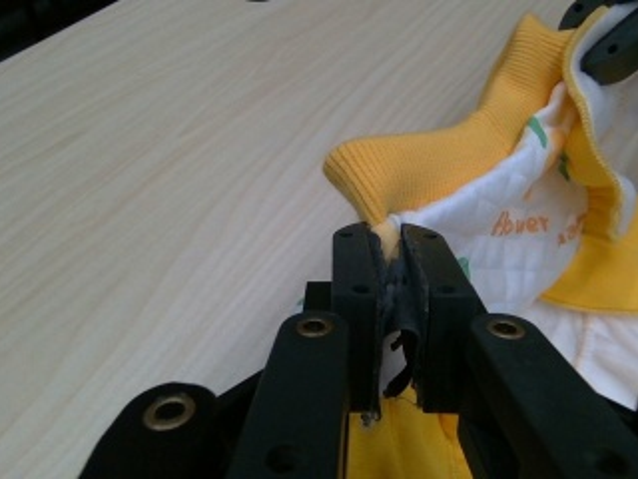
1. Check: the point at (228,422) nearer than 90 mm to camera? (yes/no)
yes
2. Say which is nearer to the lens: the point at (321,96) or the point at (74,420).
point at (74,420)
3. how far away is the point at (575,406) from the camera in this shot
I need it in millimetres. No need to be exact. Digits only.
52
